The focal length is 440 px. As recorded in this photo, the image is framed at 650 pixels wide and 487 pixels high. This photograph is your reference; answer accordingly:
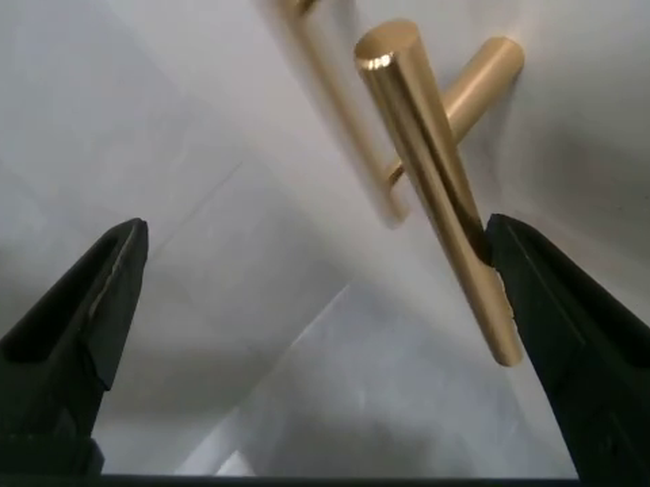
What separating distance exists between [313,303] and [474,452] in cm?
34.9

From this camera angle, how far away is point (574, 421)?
0.288ft

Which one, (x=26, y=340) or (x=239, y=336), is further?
(x=239, y=336)

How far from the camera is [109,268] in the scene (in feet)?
0.312

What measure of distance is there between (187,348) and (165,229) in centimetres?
23.3

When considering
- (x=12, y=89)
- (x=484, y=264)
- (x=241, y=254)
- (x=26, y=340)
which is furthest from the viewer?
(x=241, y=254)

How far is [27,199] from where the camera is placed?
46.7cm

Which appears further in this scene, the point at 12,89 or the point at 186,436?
the point at 186,436

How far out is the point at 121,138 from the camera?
0.491m

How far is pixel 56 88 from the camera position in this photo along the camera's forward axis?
429 millimetres

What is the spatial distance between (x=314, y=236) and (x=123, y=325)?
639 millimetres

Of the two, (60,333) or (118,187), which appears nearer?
(60,333)

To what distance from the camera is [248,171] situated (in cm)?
60.8

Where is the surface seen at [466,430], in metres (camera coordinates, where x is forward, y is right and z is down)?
(0.661, 0.203, 0.272)

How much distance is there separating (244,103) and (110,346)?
372 millimetres

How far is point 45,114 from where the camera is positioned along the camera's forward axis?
0.436 m

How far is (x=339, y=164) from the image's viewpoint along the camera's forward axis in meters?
0.342

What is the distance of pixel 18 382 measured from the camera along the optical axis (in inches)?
2.58

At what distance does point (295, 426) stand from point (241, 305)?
0.240 meters

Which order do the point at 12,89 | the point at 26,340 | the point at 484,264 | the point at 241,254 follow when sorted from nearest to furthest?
the point at 26,340 < the point at 484,264 < the point at 12,89 < the point at 241,254

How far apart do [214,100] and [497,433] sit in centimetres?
58.6

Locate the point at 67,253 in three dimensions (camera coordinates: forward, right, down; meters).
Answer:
(0.527, -0.324, 0.013)

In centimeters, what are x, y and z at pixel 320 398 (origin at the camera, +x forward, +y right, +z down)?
(78.3, -1.0, 27.3)
